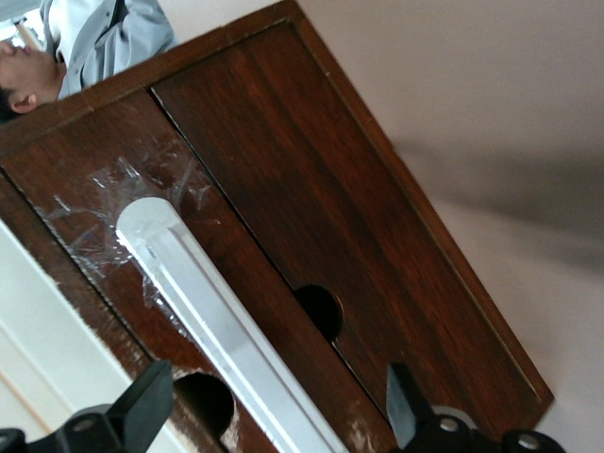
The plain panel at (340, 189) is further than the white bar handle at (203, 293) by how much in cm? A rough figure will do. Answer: The plain panel at (340, 189) sits deeper in the scene than the white bar handle at (203, 293), by 6 centimetres.
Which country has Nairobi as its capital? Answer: Nairobi is the capital of Kenya.
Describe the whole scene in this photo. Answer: A dark brown wooden piece of furniture with round cutouts in its panels appears tilted against a pale wall. A long white bar lies across one panel near crinkled clear film, and black gripper parts show at the bottom edge. Part of a person in a light grey-blue top is visible in the top left corner.
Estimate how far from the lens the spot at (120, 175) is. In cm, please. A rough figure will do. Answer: The spot at (120, 175) lies at roughly 20 centimetres from the camera.
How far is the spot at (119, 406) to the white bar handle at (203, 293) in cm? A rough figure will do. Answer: Taking depth into account, the spot at (119, 406) and the white bar handle at (203, 293) are 8 centimetres apart.
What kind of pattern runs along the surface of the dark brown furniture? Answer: Streaky wood grain
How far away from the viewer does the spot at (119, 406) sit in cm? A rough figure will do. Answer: The spot at (119, 406) sits 11 centimetres from the camera.
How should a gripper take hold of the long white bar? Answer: Close the jaws across its narrow width
